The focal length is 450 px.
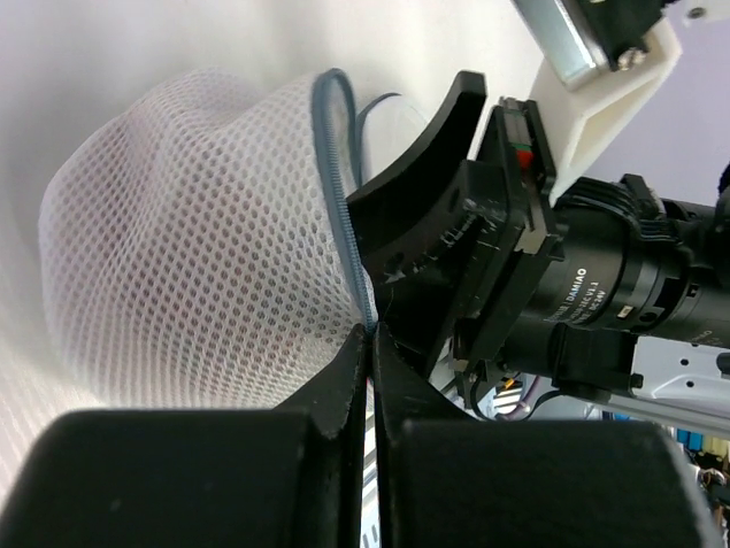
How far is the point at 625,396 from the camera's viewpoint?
403mm

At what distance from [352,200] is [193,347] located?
0.312 ft

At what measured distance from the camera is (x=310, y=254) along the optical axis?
139 millimetres

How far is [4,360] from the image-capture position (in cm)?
19.8

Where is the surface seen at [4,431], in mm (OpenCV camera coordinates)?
(-160, 70, 200)

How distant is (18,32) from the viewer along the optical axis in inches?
7.72

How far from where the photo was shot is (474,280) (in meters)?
0.14

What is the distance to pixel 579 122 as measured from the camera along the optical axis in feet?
0.41

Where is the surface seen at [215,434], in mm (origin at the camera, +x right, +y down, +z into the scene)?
(-11, 12, 34)

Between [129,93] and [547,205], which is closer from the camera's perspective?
[547,205]

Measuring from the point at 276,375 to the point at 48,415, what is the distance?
136 mm

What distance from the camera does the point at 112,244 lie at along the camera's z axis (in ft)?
0.52

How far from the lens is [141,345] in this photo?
6.12 inches

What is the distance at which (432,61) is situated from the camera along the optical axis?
40.8cm

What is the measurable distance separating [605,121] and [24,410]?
25.9 cm

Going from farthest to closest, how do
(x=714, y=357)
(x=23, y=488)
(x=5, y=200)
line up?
1. (x=714, y=357)
2. (x=5, y=200)
3. (x=23, y=488)

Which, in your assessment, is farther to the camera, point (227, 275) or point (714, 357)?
point (714, 357)

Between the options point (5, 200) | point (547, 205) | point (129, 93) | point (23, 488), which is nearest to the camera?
point (23, 488)

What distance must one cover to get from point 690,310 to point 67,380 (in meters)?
0.27

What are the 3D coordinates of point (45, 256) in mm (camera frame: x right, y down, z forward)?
(-118, -6, 166)

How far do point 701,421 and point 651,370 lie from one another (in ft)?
0.18

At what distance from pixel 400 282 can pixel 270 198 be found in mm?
55

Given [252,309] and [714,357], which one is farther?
[714,357]
